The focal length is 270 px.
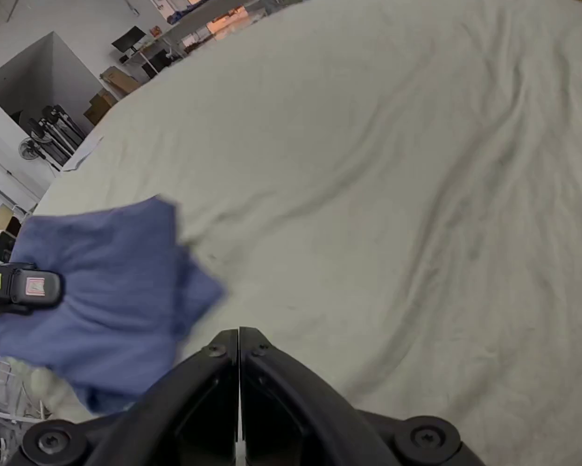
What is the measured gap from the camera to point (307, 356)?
0.14 m

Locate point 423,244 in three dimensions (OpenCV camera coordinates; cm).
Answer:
(7.9, 0.8, 14.8)

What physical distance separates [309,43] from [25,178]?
193.25 inches

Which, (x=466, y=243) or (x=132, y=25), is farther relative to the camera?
(x=132, y=25)

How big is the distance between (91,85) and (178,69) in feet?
16.80

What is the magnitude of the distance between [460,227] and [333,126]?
14.7 centimetres

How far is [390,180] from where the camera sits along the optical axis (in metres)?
0.18

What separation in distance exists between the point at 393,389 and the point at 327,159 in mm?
172

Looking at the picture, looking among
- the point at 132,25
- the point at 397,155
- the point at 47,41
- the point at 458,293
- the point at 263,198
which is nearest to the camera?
the point at 458,293

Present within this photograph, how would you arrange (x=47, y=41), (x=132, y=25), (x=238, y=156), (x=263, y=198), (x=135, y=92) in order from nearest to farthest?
(x=263, y=198) < (x=238, y=156) < (x=135, y=92) < (x=47, y=41) < (x=132, y=25)

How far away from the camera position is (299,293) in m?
0.17

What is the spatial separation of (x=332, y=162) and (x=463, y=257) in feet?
0.41

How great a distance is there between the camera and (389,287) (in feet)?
0.47

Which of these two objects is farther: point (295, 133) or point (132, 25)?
point (132, 25)

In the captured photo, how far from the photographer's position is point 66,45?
111.31 inches

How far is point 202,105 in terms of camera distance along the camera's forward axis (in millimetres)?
402

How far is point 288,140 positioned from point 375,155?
92 millimetres

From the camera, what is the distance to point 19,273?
167mm

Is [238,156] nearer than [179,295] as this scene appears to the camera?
No

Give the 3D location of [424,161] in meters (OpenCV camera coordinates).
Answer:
(0.099, -0.049, 0.176)

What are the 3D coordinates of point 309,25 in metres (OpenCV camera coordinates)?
(0.057, -0.427, 0.443)

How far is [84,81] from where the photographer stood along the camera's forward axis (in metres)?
3.57

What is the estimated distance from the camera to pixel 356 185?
19.0cm
